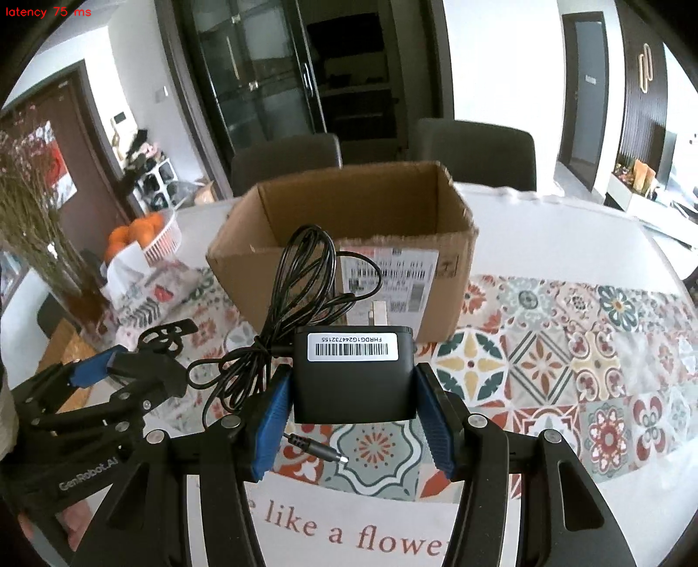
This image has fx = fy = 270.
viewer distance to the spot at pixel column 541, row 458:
55 mm.
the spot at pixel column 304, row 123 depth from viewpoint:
1315 mm.
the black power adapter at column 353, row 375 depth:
105 mm.
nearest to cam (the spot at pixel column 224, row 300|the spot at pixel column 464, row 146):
The spot at pixel column 224, row 300.
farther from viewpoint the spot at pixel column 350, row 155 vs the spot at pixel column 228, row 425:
The spot at pixel column 350, row 155.
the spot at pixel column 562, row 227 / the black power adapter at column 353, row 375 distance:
543 mm.
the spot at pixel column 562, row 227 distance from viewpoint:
403 mm.
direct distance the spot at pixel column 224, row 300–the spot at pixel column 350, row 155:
2789 mm.
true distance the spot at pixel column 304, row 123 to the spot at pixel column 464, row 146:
1100 mm.
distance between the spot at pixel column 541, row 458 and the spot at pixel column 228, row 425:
98 mm.
